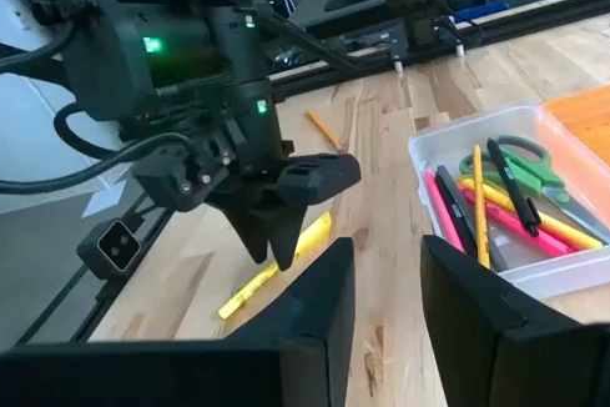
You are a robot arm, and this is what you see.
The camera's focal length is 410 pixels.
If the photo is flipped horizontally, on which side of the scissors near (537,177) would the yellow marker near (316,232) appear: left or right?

right

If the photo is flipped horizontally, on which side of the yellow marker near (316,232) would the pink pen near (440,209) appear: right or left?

left

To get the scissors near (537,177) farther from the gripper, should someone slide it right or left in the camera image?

right

